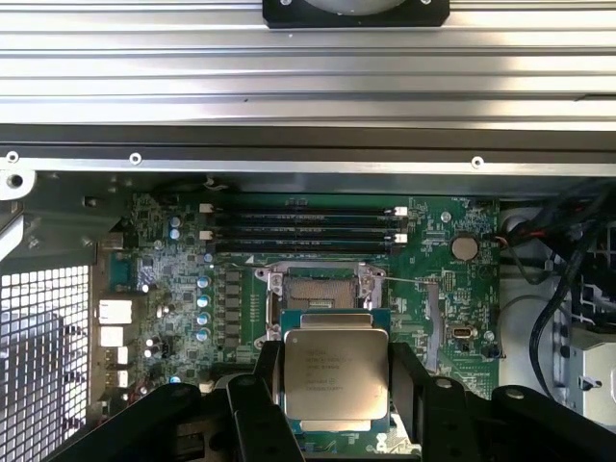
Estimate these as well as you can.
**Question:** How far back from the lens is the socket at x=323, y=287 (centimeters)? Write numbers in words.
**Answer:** thirty centimetres

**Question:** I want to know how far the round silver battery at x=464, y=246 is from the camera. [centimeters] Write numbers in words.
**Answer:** thirty centimetres

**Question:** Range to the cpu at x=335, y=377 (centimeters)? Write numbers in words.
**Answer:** fourteen centimetres

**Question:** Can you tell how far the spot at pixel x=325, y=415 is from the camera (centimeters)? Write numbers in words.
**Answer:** fourteen centimetres

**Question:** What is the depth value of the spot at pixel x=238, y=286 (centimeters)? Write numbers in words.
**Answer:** thirty centimetres

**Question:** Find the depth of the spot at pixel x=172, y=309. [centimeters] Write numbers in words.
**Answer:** thirty centimetres

